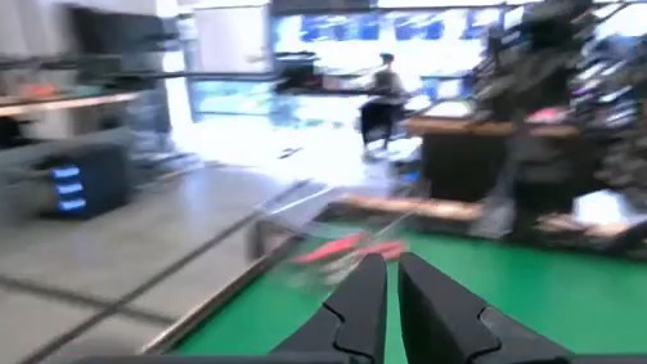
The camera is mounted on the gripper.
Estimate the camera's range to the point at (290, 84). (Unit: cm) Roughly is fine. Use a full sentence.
The point at (290, 84) appears at a camera distance of 446 centimeters.
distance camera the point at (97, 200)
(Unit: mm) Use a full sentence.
Relative to the camera, the point at (97, 200) sits at a depth of 3123 millimeters.
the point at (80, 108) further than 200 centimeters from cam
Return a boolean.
true
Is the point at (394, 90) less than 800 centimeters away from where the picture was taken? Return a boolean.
true
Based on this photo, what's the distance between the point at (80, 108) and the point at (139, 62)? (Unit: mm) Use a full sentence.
Between the point at (80, 108) and the point at (139, 62), the distance is 830 millimeters.
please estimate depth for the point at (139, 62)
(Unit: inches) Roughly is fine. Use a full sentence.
Measured from the camera, the point at (139, 62) is 158 inches away.
